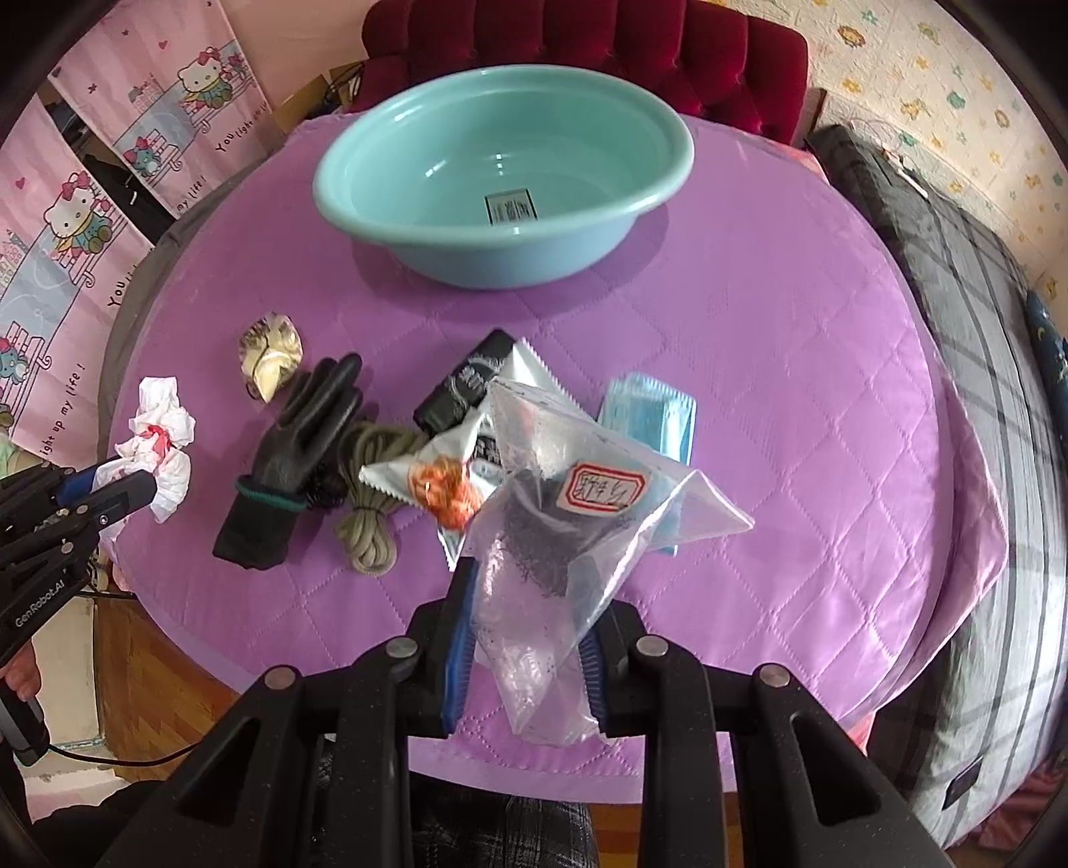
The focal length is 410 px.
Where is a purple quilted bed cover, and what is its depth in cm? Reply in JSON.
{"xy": [754, 294], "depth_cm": 25.7}
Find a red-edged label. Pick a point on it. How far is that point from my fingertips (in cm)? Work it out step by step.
Where the fingertips would meet: at (530, 576), depth ≈ 12.9 cm
Red-edged label: at (595, 489), depth ≈ 9.8 cm
Forward = object depth − fingertip depth = 9.8 − 12.9 = -3.1 cm
Right of the fingertips ≈ 1.5 cm
Down from the fingertips ≈ -3.0 cm
Distance = √(forward² + right² + down²) = √((-3.1)² + 1.5² + (-3.0)²) = 4.6 cm
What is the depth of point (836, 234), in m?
0.27
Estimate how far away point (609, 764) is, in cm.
18.8
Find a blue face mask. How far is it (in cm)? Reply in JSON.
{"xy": [643, 408], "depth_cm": 19.6}
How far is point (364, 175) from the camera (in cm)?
24.7
